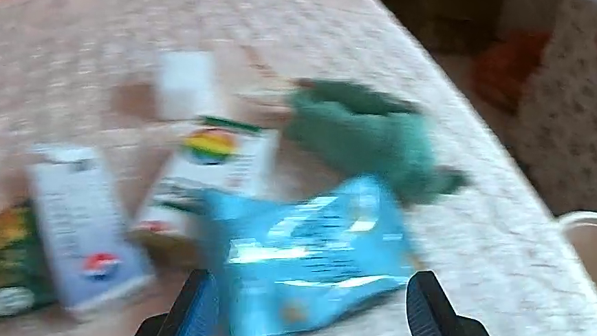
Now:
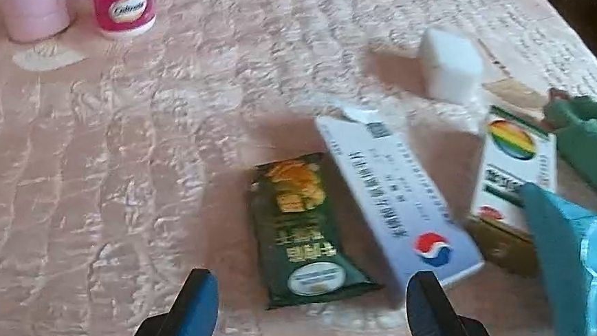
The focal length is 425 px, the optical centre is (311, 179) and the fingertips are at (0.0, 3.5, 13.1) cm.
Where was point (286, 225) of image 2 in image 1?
out of view
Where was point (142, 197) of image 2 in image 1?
out of view
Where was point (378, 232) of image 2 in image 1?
[55, 258]
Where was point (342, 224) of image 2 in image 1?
[39, 254]
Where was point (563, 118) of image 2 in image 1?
[297, 108]
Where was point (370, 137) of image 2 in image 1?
[73, 174]
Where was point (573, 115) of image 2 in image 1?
[309, 102]
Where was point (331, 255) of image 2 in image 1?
[18, 281]
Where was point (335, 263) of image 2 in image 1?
[23, 287]
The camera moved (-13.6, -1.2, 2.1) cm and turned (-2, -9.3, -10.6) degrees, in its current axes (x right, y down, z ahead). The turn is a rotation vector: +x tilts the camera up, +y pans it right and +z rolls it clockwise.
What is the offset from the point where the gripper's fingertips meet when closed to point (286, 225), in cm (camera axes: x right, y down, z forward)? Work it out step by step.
Same point in image 1: out of view, so can't triangulate
Depth by eye ≈ 18.2 cm
Right of the camera = (x - centre x) × depth / focal length = (286 - 311) × 18.2 / 425 = -1.1 cm
Down from the camera = (y - centre y) × depth / focal length = (225 - 179) × 18.2 / 425 = 2.0 cm
From the fingertips = (right, down, depth) - fingertips = (-1.1, 2.0, 18.2) - (0.0, 3.5, 13.1) = (-1.1, -1.5, 5.1) cm
Would the fingertips close on that exact spot? no
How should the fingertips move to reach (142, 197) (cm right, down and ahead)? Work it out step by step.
Same point in image 1: out of view, so can't triangulate
Depth by eye ≈ 20.7 cm
Right of the camera ≈ -8.8 cm
Down from the camera ≈ 0.9 cm
From the fingertips = (right, down, depth) - fingertips = (-8.8, 0.9, 20.7) - (0.0, 3.5, 13.1) = (-8.8, -2.6, 7.6) cm
Would the fingertips close on that exact spot? no
